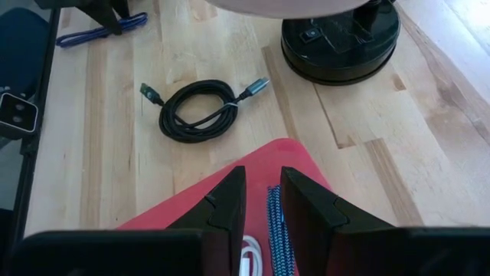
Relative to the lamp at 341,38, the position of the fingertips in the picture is lower.
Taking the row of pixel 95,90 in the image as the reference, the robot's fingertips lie below it.
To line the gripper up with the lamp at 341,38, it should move 92 millimetres to the right and 60 millimetres up.
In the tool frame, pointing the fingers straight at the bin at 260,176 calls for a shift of 4 millimetres to the right and 68 millimetres down.
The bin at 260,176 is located 139 millimetres from the end effector's fingertips.
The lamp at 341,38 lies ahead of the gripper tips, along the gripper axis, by 191 millimetres.
